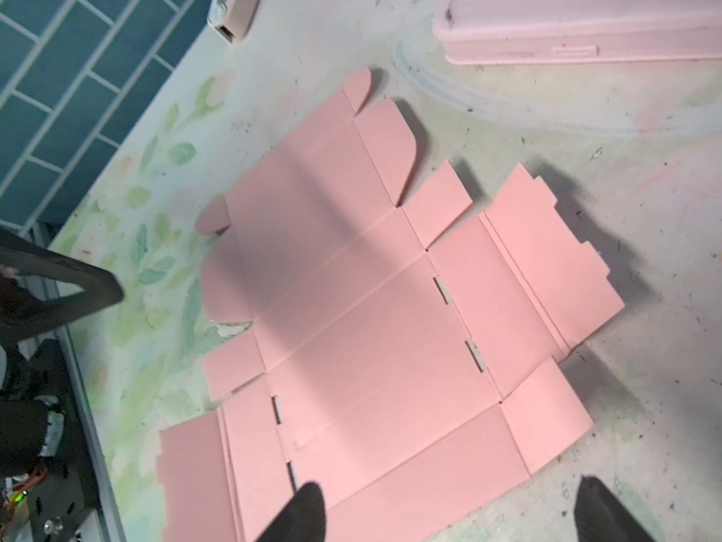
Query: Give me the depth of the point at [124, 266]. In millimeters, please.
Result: I'd estimate 470 millimeters.
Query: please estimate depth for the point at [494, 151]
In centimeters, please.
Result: The point at [494, 151] sits about 24.7 centimeters away.
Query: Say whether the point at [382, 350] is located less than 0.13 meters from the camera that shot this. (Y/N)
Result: N
